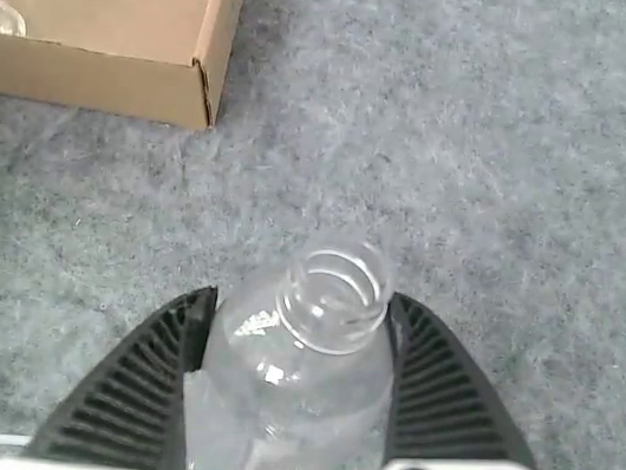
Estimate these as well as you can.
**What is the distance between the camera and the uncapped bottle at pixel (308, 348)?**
5.0 inches

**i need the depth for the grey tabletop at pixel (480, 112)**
9.7 inches

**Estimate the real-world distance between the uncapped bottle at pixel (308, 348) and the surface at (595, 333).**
6.1 inches

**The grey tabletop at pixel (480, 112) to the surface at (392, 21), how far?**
2.3 inches

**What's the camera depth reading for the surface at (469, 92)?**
9.8 inches

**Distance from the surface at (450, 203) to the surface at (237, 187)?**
3.6 inches

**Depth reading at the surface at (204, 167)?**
8.7 inches

